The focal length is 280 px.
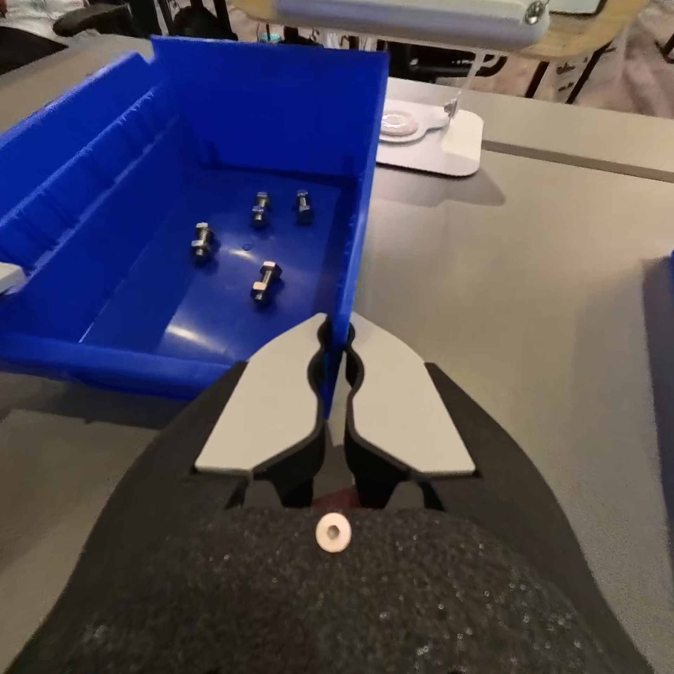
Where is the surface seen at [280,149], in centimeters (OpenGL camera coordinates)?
(-6.1, 20.1, -30.2)

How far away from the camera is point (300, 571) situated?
0.147ft

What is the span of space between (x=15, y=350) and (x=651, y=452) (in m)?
0.361

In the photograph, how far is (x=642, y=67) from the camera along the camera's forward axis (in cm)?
245.4

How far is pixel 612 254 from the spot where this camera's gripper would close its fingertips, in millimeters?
293

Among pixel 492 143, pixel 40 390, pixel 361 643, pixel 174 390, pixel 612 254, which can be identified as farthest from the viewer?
pixel 492 143

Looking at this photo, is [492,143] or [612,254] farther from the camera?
[492,143]

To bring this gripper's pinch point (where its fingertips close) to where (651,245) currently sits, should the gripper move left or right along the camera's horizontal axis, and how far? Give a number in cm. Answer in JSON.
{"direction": "right", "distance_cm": 30.2}

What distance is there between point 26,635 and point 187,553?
0.179 m

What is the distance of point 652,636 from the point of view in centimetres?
13.3

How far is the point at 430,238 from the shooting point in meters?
0.274

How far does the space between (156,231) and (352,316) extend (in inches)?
9.82

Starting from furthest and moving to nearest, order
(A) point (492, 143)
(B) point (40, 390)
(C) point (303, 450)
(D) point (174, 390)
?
(A) point (492, 143), (B) point (40, 390), (D) point (174, 390), (C) point (303, 450)

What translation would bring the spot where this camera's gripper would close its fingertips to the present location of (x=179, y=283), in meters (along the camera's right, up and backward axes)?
(-0.132, 0.035, -0.095)

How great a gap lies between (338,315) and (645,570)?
0.676 ft

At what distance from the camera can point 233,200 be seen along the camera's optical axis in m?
0.297

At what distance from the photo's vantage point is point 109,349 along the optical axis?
0.139 meters

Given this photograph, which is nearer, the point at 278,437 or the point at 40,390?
the point at 278,437

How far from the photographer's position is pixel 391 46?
131.0 cm

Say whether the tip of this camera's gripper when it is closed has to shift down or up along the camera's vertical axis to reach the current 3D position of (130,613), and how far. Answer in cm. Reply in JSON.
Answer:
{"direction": "down", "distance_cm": 4.9}

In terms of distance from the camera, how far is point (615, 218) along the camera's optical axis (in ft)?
0.957

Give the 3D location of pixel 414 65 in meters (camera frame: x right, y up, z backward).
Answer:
(0.358, 1.260, -1.314)

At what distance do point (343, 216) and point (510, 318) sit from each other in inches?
7.06

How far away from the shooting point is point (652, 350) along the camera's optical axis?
212 mm

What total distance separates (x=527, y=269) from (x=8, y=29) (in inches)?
53.56

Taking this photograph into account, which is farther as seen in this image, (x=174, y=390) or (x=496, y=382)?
(x=496, y=382)

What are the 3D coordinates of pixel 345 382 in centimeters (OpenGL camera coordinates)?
(0.6, -3.1, -19.7)
